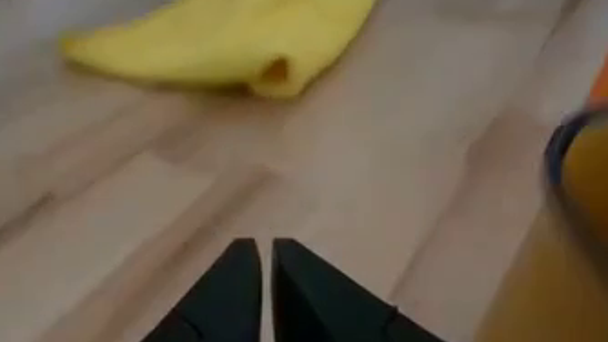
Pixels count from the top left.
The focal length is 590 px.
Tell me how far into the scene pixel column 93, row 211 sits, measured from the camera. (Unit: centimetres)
Pixel column 93, row 211 sits 24.9 centimetres from the camera.
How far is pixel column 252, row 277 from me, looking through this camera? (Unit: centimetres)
Along the camera's viewing axis, pixel column 252, row 277 is 8.7 centimetres out.
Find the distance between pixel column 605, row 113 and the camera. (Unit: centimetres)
The distance between the lens and pixel column 605, row 113 is 17.6 centimetres.
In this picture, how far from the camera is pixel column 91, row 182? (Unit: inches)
In this image, the depth of pixel column 91, row 182 is roughly 10.4 inches.
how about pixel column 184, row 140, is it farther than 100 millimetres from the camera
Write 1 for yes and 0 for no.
1
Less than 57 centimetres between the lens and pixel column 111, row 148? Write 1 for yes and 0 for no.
1
